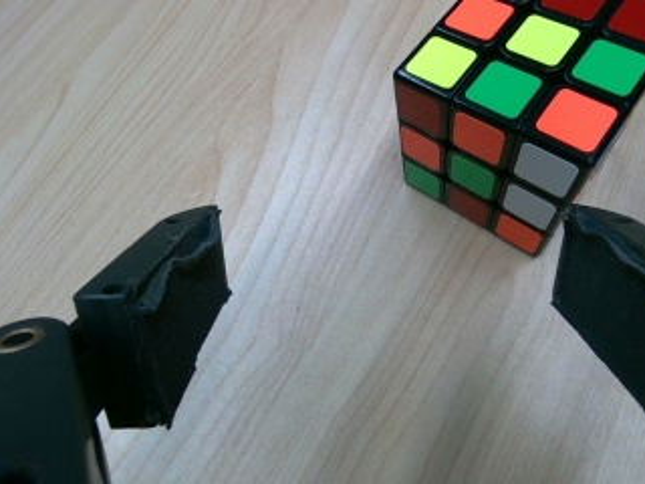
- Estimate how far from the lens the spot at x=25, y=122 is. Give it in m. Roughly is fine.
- 0.23 metres
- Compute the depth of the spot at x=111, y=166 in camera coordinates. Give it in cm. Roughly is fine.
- 20 centimetres
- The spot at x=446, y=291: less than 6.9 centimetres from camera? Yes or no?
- No
